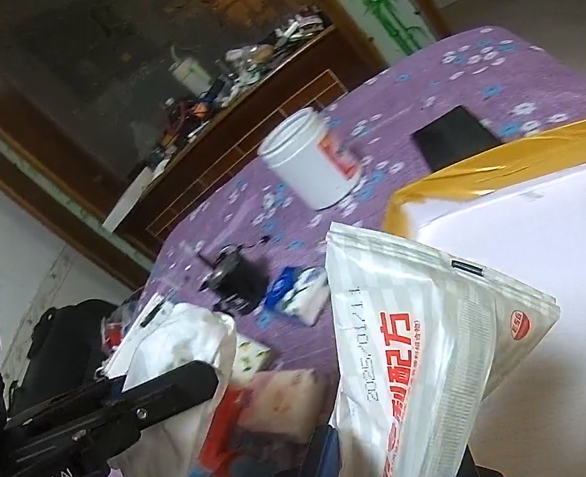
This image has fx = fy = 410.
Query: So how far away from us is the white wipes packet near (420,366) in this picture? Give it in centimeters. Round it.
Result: 9
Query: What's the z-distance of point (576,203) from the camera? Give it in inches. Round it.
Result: 9
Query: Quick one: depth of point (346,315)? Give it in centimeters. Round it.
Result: 11
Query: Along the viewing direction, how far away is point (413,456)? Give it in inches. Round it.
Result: 3
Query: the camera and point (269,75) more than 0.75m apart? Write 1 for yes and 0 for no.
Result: 1
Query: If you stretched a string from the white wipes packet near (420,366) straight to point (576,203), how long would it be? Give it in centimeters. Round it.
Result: 23
